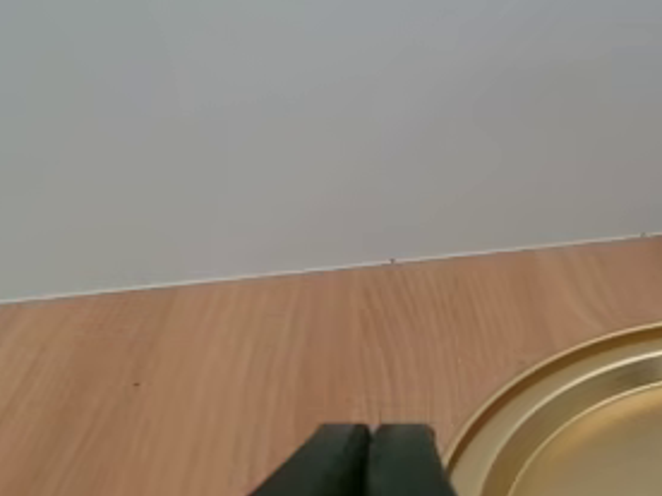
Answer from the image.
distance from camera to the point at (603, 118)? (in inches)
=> Somewhere near 18.5 inches.
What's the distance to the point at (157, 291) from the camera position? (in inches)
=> I'd estimate 20.7 inches.
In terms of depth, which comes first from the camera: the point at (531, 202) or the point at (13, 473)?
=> The point at (13, 473), I think.
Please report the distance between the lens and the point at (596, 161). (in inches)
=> Close to 18.9 inches.
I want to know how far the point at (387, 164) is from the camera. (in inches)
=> Roughly 19.2 inches from the viewpoint.
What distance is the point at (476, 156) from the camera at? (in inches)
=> Roughly 19.1 inches.
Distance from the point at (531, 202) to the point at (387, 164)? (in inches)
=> approx 3.2 inches
